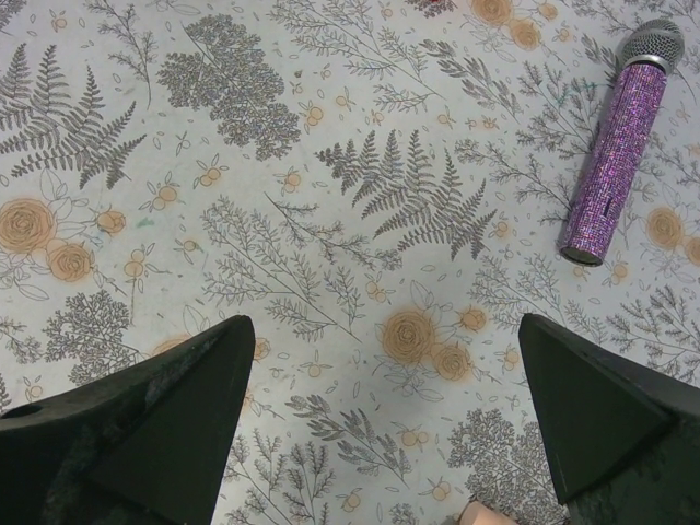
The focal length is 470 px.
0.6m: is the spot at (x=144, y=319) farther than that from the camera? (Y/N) N
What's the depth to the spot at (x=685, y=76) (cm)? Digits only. 44.5
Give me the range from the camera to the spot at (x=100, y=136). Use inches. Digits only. 14.6
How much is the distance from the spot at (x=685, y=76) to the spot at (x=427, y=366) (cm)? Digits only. 39.2
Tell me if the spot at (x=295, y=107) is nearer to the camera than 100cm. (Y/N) Y
